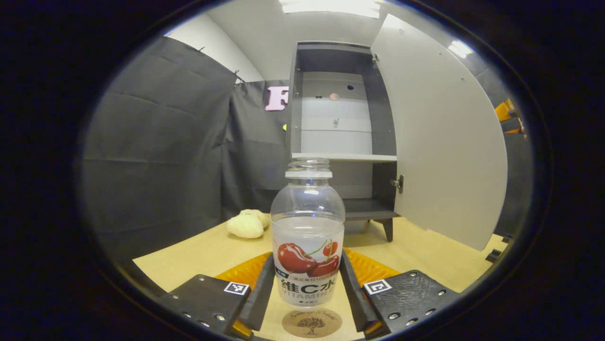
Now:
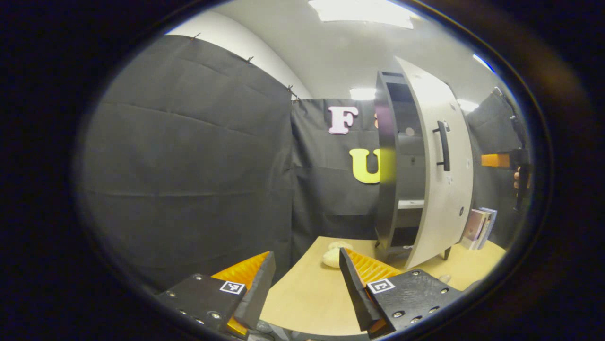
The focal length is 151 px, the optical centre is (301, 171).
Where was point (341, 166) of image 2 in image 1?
[273, 140]
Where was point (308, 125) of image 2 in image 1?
[245, 104]
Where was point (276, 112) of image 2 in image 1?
[214, 92]
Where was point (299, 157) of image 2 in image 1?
[232, 133]
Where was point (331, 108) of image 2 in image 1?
[270, 88]
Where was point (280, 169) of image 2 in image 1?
[210, 143]
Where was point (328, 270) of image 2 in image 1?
[234, 240]
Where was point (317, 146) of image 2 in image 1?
[251, 122]
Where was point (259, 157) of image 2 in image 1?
[189, 132]
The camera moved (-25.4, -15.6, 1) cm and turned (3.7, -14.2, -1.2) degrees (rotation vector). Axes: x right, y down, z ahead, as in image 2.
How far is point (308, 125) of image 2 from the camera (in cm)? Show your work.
Same point in image 1: (245, 104)
Lens distortion: too large to triangulate
Depth by eye ≈ 136.3 cm
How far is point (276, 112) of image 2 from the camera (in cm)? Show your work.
Same point in image 1: (214, 92)
Lens distortion: too large to triangulate
Depth by eye ≈ 116.9 cm
